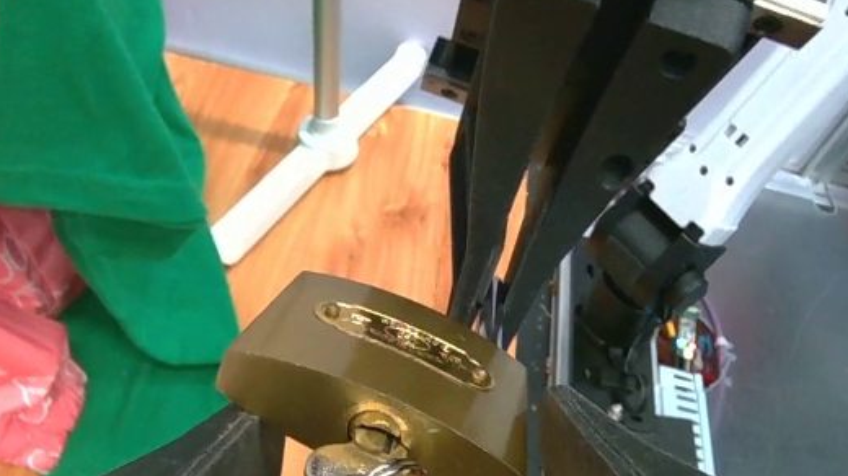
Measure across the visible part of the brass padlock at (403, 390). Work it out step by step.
Physical span: about 5.5 cm
Edge pixels: (246, 328), (526, 440)
Span in pixels = sqrt((526 - 246)^2 + (440 - 328)^2) = 302 px
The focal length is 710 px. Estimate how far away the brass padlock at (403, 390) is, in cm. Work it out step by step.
Distance from the camera = focal length * physical span / span in pixels = 710 * 5.5 / 302 = 12.9 cm
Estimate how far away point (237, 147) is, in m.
0.672
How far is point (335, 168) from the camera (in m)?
0.668
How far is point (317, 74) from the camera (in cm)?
61.6
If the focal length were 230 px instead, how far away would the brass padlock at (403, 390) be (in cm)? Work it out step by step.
Distance from the camera = focal length * physical span / span in pixels = 230 * 5.5 / 302 = 4.2 cm
